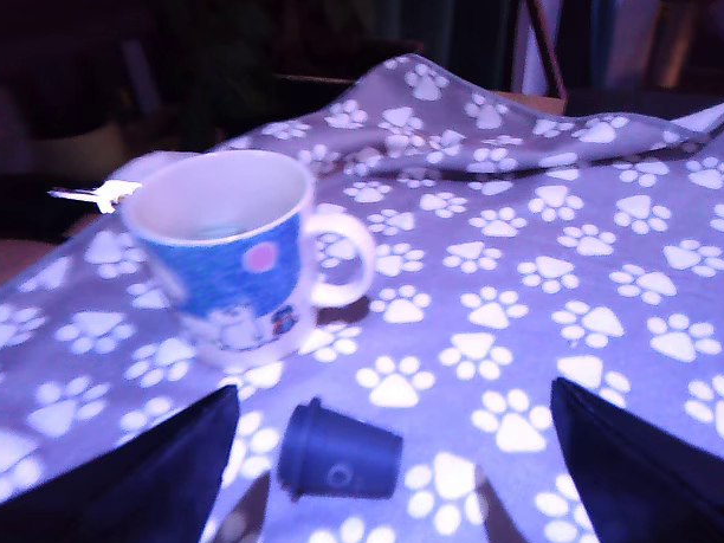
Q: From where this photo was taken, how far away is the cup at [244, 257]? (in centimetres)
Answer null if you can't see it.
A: 21.7 centimetres
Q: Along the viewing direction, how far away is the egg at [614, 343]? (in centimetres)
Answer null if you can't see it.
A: null
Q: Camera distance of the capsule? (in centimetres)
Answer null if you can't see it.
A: 19.1 centimetres
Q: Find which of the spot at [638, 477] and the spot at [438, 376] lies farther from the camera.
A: the spot at [438, 376]
